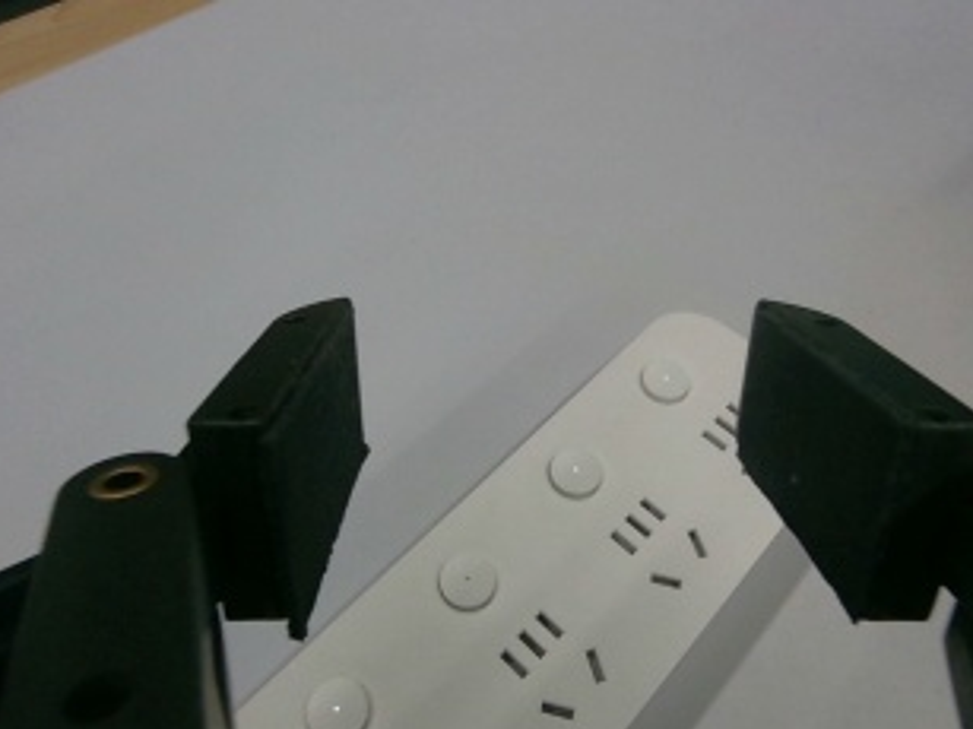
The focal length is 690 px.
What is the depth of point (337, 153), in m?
0.316
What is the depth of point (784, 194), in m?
0.301
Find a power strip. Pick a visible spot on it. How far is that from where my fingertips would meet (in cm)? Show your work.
Where the fingertips would meet: pixel (565, 393), depth: about 11.2 cm
Power strip: pixel (502, 654), depth: about 16.7 cm
Ahead = object depth - fingertip depth = 16.7 - 11.2 = 5.5 cm
Right of the fingertips: about -1.0 cm
Down from the fingertips: about 6.5 cm
Straight-line distance = sqrt(ahead^2 + right^2 + down^2) = sqrt(5.5^2 + (-1.0)^2 + 6.5^2) = 8.6 cm
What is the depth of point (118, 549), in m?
0.063
